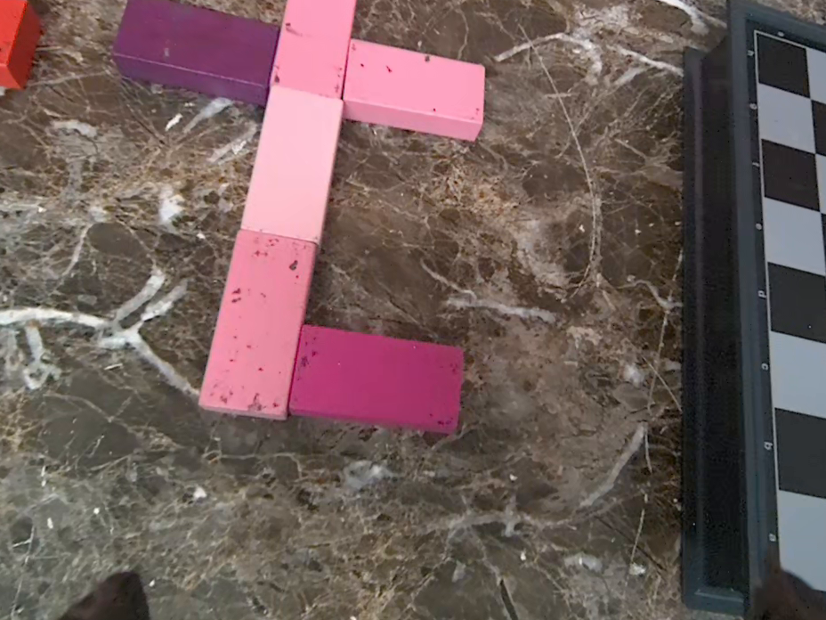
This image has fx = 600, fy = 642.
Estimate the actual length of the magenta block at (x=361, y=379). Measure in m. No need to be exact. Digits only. 0.06
